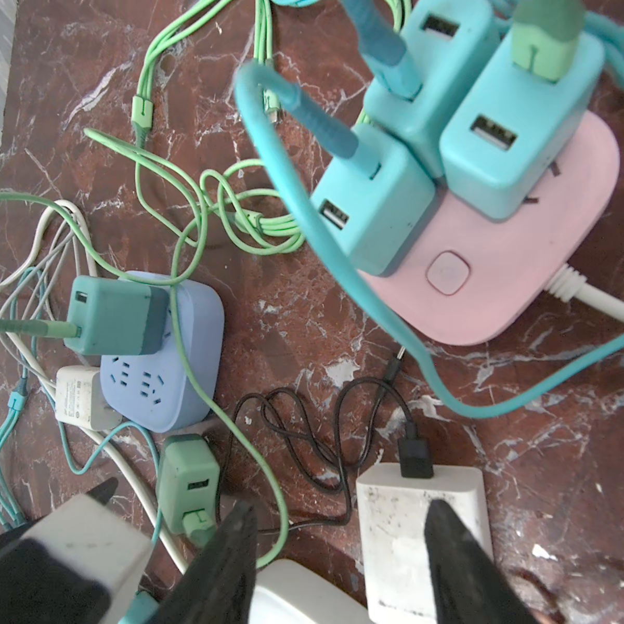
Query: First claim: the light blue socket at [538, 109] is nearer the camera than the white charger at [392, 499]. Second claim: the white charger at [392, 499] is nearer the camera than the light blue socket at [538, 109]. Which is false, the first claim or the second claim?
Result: the second claim
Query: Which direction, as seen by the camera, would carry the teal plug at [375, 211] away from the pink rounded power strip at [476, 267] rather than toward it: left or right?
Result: left
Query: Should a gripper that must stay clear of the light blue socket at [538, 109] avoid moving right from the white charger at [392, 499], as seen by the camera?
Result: yes
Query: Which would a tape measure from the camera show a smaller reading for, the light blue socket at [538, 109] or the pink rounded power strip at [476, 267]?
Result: the light blue socket
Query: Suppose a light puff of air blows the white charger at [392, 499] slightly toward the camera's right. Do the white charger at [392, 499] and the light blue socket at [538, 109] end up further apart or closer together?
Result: closer together
